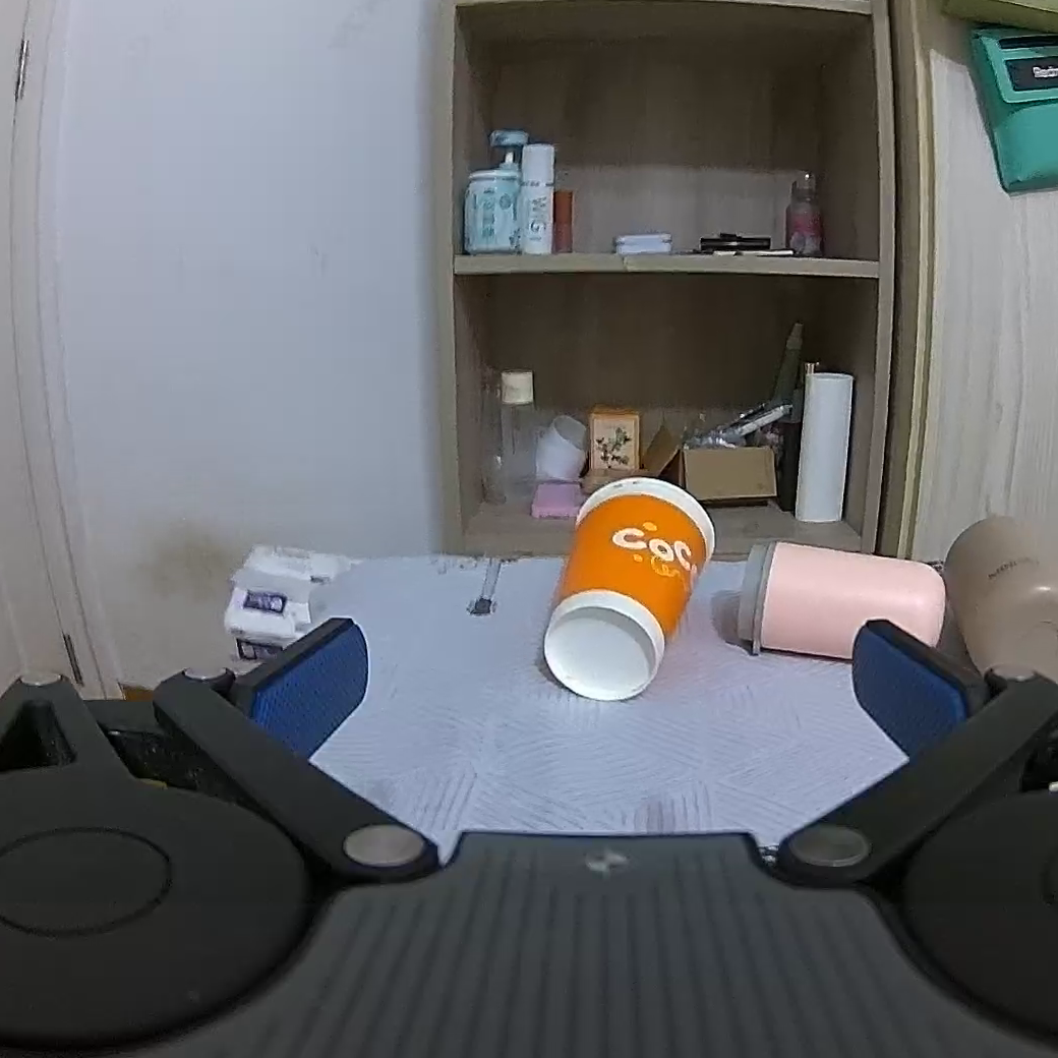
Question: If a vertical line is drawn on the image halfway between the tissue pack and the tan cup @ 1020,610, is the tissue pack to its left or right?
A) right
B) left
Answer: B

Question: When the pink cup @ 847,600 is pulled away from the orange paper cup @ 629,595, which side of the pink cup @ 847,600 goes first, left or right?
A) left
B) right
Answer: B

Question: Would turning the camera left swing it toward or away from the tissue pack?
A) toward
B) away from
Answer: A

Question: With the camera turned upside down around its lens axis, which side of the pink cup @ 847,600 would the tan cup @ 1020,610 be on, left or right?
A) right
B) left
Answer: B

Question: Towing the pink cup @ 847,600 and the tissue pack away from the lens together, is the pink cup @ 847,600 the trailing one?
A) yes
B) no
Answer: A

